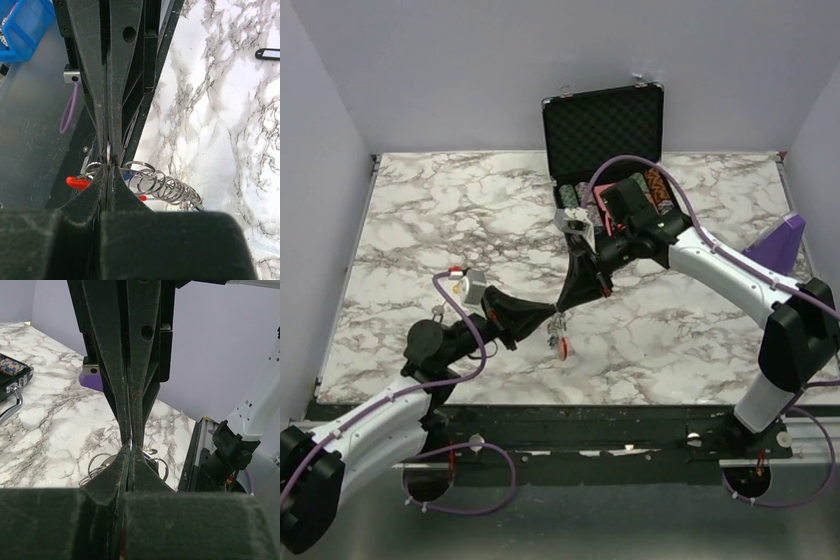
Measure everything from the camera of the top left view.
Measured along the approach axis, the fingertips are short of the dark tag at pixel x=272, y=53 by ten inches.
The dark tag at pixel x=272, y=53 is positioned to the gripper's right.
